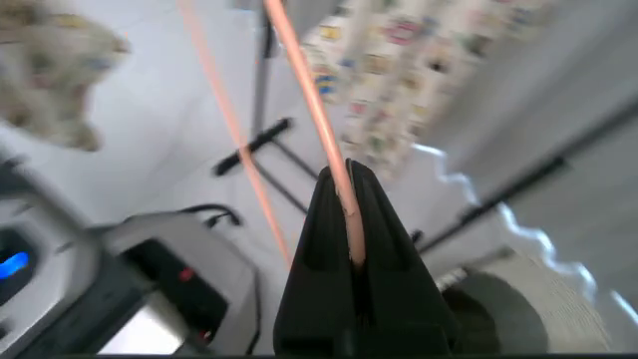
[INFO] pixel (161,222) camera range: 0.83 meters
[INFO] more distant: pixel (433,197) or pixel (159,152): Pixel (433,197)
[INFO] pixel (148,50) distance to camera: 1.39 meters
